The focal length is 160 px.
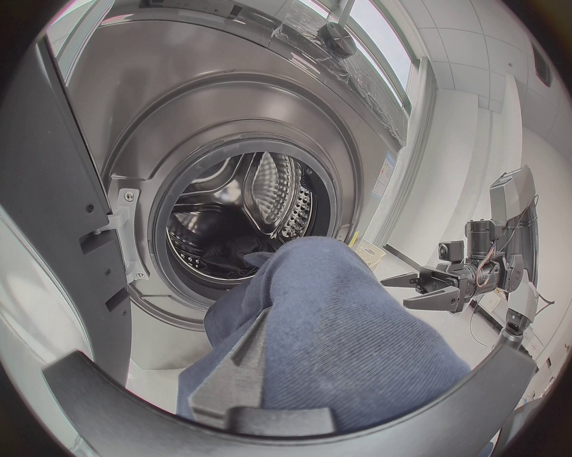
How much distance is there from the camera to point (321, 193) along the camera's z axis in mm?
273

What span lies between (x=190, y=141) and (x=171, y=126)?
0.03 metres

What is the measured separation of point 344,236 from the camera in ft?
1.15

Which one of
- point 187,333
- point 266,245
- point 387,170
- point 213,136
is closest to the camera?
point 213,136

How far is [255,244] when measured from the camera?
0.39 metres

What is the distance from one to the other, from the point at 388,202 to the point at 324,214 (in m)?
1.75

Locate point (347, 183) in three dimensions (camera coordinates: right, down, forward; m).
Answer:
(0.116, -0.083, 0.271)

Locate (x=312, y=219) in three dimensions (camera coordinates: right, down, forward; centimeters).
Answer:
(6.2, -1.9, 35.6)

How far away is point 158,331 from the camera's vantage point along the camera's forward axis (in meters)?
0.20

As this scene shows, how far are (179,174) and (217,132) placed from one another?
60 mm

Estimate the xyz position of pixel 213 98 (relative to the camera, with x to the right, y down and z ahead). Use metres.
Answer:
(-0.072, -0.131, 0.118)

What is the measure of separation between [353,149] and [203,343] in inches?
20.26

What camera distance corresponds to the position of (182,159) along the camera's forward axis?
0.438 ft

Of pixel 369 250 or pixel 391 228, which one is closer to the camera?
pixel 369 250

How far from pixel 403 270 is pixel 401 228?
0.68 meters

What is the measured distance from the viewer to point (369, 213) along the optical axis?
1.169ft

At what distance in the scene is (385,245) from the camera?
6.994ft

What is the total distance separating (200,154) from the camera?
0.14 m

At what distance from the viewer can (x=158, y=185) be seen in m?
0.13

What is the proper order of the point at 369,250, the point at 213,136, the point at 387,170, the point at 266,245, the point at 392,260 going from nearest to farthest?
the point at 213,136, the point at 387,170, the point at 266,245, the point at 369,250, the point at 392,260

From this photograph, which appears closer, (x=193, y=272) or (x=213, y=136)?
(x=213, y=136)

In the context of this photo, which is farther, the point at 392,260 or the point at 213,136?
the point at 392,260

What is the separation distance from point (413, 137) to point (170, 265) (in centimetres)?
229.7
